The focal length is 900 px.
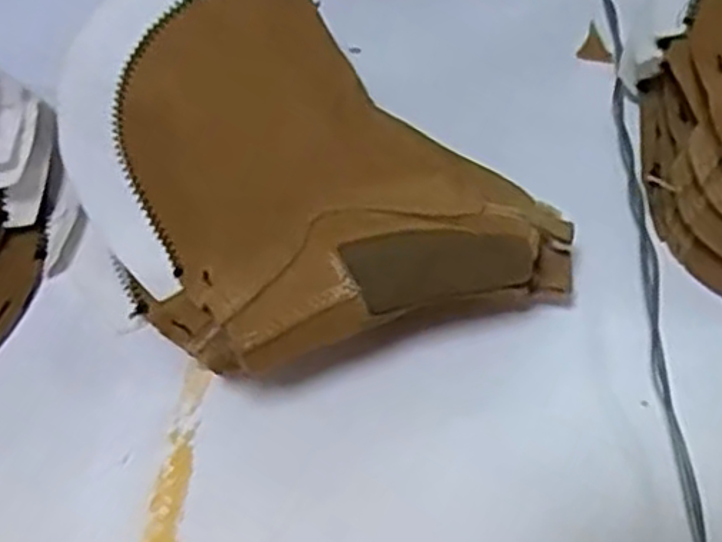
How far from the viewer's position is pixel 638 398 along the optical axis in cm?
41.1

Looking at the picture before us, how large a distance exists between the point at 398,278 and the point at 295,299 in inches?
1.73

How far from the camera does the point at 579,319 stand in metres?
0.437

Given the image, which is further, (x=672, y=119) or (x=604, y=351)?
(x=672, y=119)

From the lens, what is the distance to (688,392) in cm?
39.9

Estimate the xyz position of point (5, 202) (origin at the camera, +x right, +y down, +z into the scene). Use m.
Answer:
(-0.183, -0.035, 0.458)

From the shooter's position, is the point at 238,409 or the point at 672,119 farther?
the point at 672,119

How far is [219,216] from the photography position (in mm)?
426

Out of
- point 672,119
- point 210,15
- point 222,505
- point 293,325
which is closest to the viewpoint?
point 293,325

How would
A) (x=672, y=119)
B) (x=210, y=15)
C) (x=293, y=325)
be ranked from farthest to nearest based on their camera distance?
(x=672, y=119) → (x=210, y=15) → (x=293, y=325)

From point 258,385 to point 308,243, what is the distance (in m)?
0.083

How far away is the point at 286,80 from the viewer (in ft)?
1.408

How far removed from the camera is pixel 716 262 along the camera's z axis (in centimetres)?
42.7

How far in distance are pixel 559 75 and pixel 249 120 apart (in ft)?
0.918

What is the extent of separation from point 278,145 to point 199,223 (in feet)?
0.175

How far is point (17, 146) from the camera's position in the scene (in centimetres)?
45.6

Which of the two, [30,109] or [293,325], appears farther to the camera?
[30,109]

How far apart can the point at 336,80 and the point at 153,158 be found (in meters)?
0.098

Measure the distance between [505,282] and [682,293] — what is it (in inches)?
3.96

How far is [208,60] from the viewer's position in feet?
1.399

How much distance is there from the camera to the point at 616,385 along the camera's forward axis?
41.5 cm

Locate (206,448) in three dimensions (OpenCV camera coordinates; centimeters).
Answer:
(-7.1, 8.1, 41.1)

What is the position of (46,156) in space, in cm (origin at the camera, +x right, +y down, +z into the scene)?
(-16.7, -6.1, 47.1)
